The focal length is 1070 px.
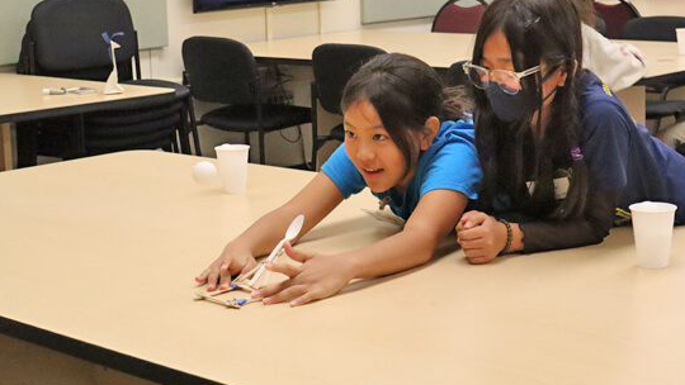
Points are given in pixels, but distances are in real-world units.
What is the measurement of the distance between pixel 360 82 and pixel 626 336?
2.24 ft

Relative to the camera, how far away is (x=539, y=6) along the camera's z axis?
5.69 ft

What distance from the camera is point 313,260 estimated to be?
1587 mm

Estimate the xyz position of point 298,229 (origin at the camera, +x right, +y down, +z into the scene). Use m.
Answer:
(-0.07, 0.06, 1.77)

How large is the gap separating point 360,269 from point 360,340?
25cm

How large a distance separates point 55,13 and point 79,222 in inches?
106

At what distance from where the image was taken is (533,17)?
5.65 ft

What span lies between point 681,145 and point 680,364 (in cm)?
260

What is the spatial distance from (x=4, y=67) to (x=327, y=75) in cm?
143

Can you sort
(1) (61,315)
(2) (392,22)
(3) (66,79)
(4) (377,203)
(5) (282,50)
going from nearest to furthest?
1. (1) (61,315)
2. (4) (377,203)
3. (3) (66,79)
4. (5) (282,50)
5. (2) (392,22)

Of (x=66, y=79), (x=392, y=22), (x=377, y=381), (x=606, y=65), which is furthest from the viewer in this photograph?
(x=392, y=22)

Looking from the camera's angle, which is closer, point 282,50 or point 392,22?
point 282,50

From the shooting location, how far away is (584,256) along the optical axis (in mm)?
1711

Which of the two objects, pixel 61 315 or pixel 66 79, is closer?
pixel 61 315

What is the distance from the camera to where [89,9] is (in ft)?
15.1

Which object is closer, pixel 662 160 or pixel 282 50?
pixel 662 160

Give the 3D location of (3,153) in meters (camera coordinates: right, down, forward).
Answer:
(-1.17, -0.13, 3.66)

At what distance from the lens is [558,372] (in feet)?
4.00

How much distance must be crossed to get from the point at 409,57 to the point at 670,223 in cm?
55

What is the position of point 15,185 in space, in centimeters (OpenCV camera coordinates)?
(-72, -2, 234)

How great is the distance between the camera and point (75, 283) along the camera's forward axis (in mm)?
1634

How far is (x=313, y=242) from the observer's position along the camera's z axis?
1.87 m

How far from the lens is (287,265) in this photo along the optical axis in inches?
60.6
